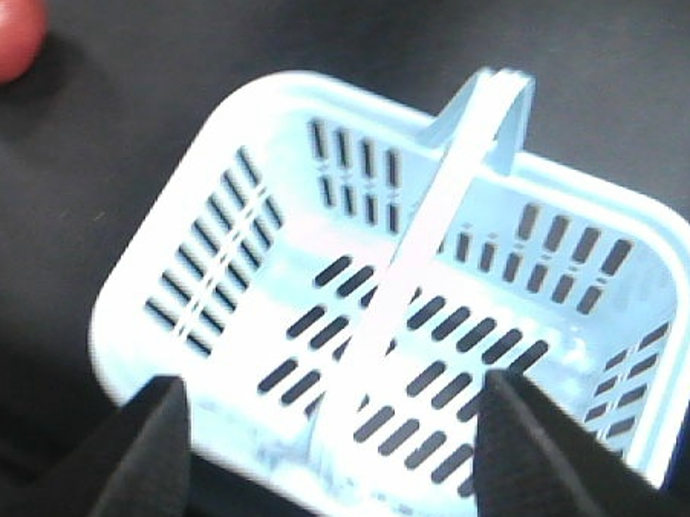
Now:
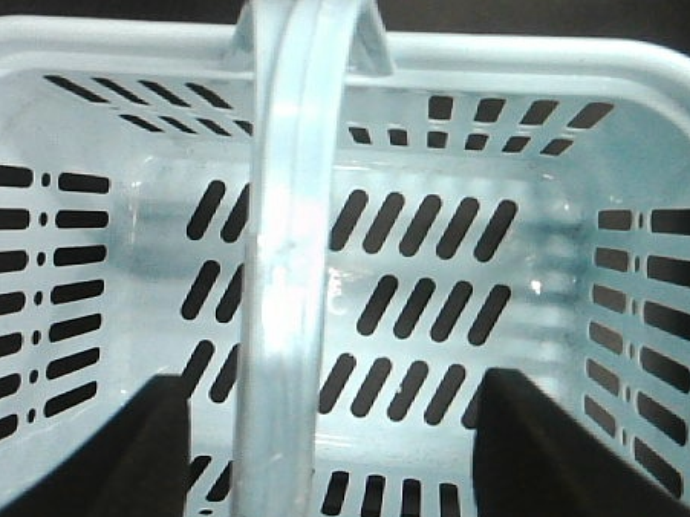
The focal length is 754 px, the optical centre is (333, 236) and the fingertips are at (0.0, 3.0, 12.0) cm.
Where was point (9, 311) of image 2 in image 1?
[209, 252]
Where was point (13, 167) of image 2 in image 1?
[257, 169]
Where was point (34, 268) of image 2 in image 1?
[230, 238]
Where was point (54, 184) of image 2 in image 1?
[264, 197]
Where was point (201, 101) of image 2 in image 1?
[382, 175]
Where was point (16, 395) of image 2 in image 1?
[184, 308]
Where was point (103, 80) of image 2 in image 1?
[340, 134]
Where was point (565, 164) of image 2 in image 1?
[590, 325]
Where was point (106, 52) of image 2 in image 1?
[356, 114]
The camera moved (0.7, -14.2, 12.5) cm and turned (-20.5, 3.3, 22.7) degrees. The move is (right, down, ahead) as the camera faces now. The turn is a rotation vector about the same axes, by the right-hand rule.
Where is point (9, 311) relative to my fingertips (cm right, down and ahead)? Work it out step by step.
Same point in image 1: (209, 252)
Lens distortion: small
Corrected for the turn = (209, 252) rotated by (20.5, -3.3, -22.7) degrees = (119, 39)
Parallax in y = 39 - 311 = -272 px
Pixels from centre = 39 - 236 = -197 px
Depth = (focal length * move down - pixels from centre * move ahead) / parallax = (754 * (-14.2) - (-197) * 12.5) / (-272) = (-10706.8 - (-2462.5)) / (-272) = -8244.3 / (-272) = 30.3 cm
Right of the camera = (x - centre x) * depth / focal length = (9 - 333) * 30.3 / 754 = -13.0 cm
Down from the camera = (y - centre y) * depth / focal length = (311 - 236) * 30.3 / 754 = 3.0 cm
Offset = (right, down, depth) - fingertips = (-13.0, 3.0, 30.3) - (0.0, 3.0, 12.0) = (-13.0, 0.0, 18.3) cm
Is that point where the fingertips would close? no
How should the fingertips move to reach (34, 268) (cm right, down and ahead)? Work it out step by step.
Same point in image 1: (230, 238)
Lens distortion: small
Corrected for the turn = (230, 238) rotated by (20.5, -3.3, -22.7) degrees = (133, 16)
Parallax in y = 16 - 268 = -252 px
Pixels from centre = 16 - 236 = -220 px
Depth = (focal length * move down - pixels from centre * move ahead) / parallax = (754 * (-14.2) - (-220) * 12.5) / (-252) = (-10706.8 - (-2750)) / (-252) = -7956.8 / (-252) = 31.6 cm
Right of the camera = (x - centre x) * depth / focal length = (34 - 333) * 31.6 / 754 = -12.5 cm
Down from the camera = (y - centre y) * depth / focal length = (268 - 236) * 31.6 / 754 = 1.3 cm
Offset = (right, down, depth) - fingertips = (-12.5, 1.3, 31.6) - (0.0, 3.0, 12.0) = (-12.5, -1.7, 19.6) cm
Is that point where the fingertips would close? no
